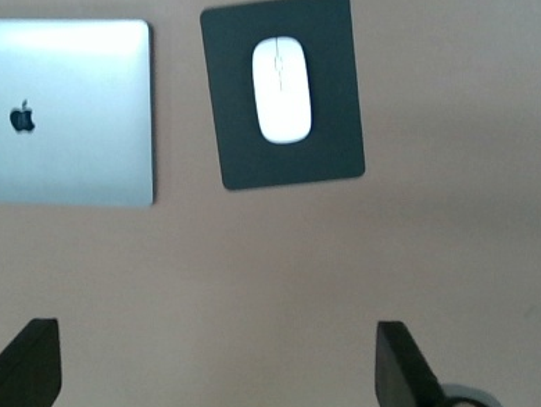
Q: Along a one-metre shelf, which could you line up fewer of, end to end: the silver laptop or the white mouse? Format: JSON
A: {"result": "the silver laptop"}
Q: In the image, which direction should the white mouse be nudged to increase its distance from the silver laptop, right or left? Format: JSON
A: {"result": "right"}
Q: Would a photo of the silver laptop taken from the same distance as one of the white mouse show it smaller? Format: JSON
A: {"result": "no"}
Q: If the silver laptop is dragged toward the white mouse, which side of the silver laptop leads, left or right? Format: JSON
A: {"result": "right"}
